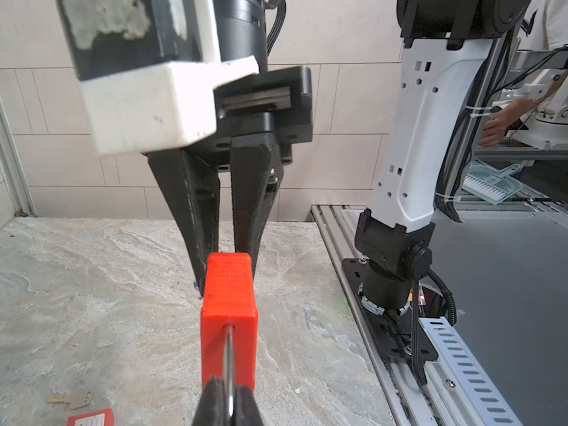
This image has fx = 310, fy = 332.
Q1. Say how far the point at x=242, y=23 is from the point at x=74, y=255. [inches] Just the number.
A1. 22.5

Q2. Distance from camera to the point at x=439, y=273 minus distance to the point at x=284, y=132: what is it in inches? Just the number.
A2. 17.4

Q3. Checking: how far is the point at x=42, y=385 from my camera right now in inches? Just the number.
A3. 13.3

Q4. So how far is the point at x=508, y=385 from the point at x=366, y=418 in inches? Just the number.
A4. 7.3

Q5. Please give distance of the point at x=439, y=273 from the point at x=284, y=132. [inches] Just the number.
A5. 21.0

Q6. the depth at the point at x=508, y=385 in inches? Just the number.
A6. 17.4

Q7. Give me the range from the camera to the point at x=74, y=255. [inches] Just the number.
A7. 21.6

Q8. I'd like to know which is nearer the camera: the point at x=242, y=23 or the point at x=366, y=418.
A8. point at x=242, y=23

